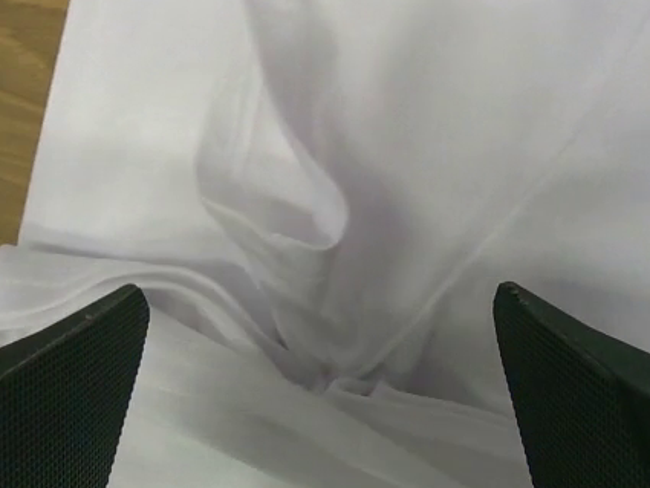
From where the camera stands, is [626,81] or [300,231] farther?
[300,231]

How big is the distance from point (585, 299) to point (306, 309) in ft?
0.26

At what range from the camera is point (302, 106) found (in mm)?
181

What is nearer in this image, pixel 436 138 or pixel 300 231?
pixel 436 138

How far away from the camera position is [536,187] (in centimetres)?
15.7

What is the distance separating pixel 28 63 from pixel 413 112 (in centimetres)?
15.1

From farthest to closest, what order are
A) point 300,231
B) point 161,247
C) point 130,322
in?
point 161,247 → point 300,231 → point 130,322

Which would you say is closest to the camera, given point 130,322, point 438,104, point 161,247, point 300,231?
point 130,322

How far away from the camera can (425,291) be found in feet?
0.57

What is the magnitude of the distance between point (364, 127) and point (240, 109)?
4.2 cm

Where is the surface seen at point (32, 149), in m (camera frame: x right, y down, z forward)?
(-0.111, -0.036, 0.229)

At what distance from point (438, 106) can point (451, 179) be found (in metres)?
0.02

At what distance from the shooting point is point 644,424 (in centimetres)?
7.5

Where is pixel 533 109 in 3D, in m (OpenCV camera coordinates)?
(0.054, -0.035, 0.154)

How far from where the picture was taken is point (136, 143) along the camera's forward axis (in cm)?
20.9

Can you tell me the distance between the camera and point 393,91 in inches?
6.64

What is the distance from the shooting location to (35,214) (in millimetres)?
234

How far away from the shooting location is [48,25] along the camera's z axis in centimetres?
21.8

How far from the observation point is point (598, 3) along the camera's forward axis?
5.67 inches

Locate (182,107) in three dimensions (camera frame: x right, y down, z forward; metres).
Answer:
(-0.047, -0.045, 0.199)

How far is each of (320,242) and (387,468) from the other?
6.8cm

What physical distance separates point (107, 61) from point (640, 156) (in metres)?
0.17

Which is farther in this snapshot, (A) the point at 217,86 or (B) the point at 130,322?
(A) the point at 217,86
